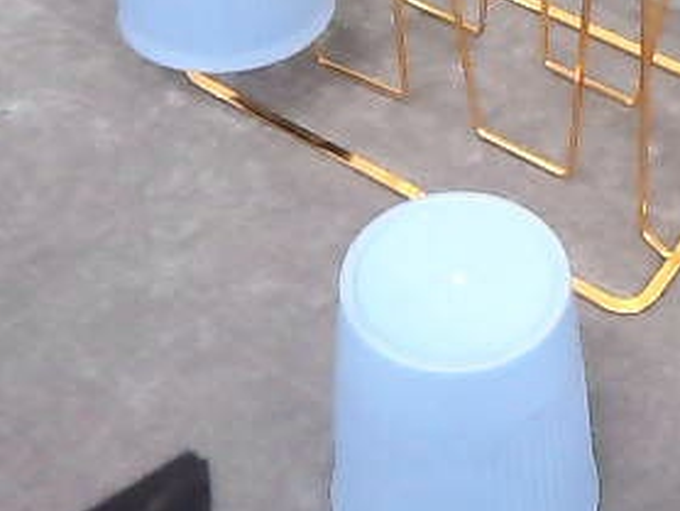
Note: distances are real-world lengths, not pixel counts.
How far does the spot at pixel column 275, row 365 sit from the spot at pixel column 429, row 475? 118 millimetres
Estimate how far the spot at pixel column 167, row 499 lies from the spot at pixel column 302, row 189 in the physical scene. 330 millimetres
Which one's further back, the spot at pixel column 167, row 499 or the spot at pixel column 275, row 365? the spot at pixel column 275, row 365
